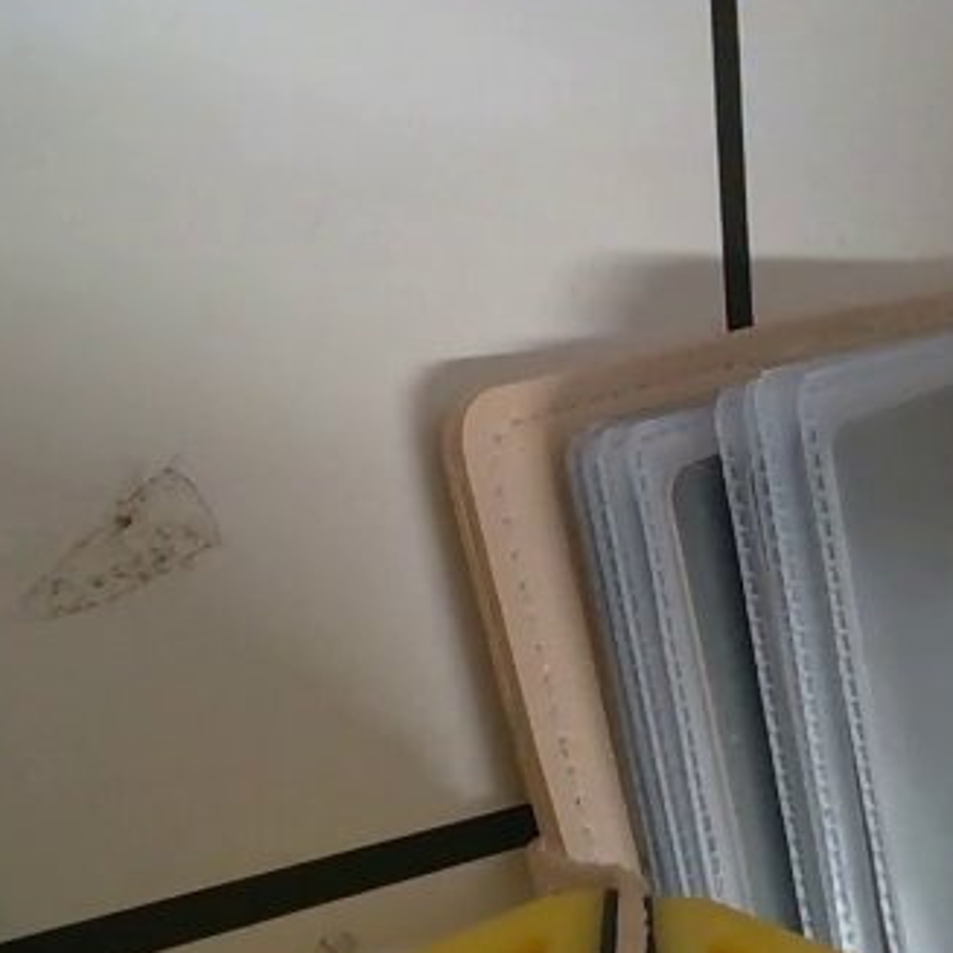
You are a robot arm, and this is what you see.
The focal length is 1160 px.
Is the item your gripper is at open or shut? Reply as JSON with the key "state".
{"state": "open"}
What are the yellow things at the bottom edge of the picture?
They look like the fingers of your gripper.
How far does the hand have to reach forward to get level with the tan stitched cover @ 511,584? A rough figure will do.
22 millimetres
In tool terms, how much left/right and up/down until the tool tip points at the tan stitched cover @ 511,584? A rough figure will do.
11 millimetres left, 22 millimetres up
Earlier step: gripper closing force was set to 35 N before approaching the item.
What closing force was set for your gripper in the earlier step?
The closing force was set to 35 N.
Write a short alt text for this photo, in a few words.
Open card holder with clear sleeves at yellow gripper
